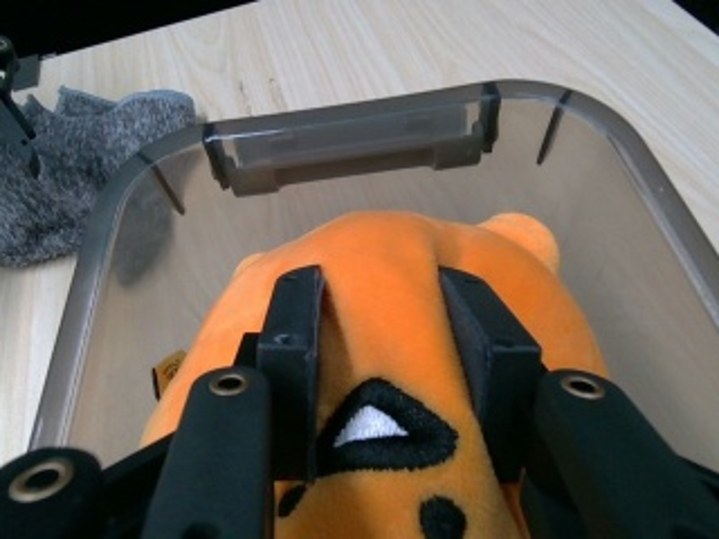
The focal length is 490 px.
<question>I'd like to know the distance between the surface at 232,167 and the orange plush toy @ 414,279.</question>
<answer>The surface at 232,167 and the orange plush toy @ 414,279 sit about 99 millimetres from each other.</answer>
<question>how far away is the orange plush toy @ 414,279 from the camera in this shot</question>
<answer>Seen from the camera, the orange plush toy @ 414,279 lies at a depth of 95 millimetres.</answer>
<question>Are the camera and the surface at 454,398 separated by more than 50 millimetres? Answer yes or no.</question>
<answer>Yes</answer>
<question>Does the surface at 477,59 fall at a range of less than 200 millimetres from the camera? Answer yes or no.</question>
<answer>No</answer>
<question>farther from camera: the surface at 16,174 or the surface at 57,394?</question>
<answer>Ranking the surface at 16,174 and the surface at 57,394 by depth, the farther comes out as the surface at 16,174.</answer>
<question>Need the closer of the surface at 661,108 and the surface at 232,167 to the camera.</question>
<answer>Between the surface at 661,108 and the surface at 232,167, the one that comes first in depth is the surface at 232,167.</answer>
